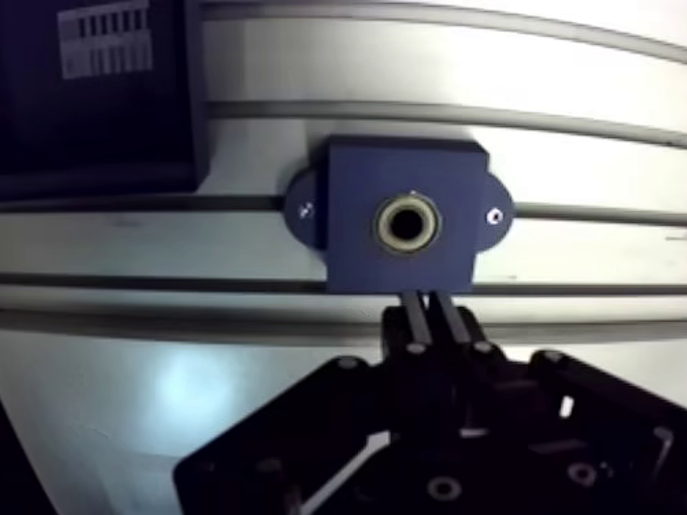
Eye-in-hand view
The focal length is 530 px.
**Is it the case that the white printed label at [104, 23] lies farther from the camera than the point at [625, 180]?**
no

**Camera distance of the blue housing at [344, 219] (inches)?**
9.8 inches

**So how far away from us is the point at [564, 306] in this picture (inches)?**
12.0 inches

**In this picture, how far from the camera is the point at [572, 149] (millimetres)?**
258 millimetres

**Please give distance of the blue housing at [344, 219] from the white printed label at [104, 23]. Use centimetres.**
15.3 centimetres

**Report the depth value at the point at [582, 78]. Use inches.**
9.5 inches

